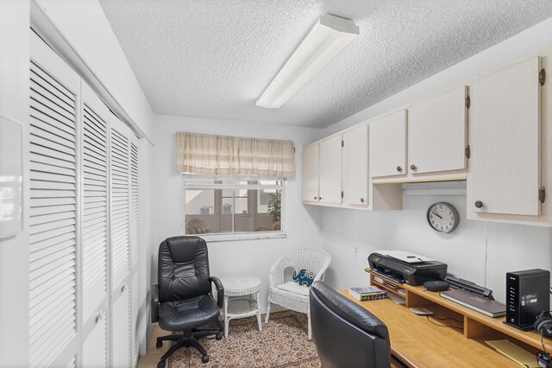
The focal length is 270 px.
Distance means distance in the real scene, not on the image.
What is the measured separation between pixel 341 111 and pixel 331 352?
2439mm

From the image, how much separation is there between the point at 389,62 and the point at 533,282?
1.55 meters

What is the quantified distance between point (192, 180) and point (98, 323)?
210cm

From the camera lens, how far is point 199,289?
292 centimetres

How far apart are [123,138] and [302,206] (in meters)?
2.42

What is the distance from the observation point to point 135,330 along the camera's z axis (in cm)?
236

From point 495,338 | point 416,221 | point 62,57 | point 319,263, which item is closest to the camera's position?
point 62,57

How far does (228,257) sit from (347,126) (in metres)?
2.21

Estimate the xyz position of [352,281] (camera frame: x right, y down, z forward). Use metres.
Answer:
(0.89, 1.13, 3.12)

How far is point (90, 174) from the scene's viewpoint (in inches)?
52.6

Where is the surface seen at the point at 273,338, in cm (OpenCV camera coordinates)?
(-2, 165, 287)

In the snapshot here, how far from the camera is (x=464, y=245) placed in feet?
6.18

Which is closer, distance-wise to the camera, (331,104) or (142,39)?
(142,39)

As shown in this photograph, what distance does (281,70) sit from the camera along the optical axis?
6.36ft

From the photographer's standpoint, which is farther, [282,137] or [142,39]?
[282,137]

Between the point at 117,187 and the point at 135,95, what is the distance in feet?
2.56

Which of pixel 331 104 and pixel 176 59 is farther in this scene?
pixel 331 104

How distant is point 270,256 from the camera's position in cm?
360

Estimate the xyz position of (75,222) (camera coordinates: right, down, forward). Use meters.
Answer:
(-0.85, 0.16, 1.13)

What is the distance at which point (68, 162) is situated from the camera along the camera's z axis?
1080mm

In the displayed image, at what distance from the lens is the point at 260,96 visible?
8.39 feet

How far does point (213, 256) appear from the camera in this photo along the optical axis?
11.0 feet

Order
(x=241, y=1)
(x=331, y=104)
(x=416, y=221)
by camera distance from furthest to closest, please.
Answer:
(x=331, y=104) > (x=416, y=221) > (x=241, y=1)
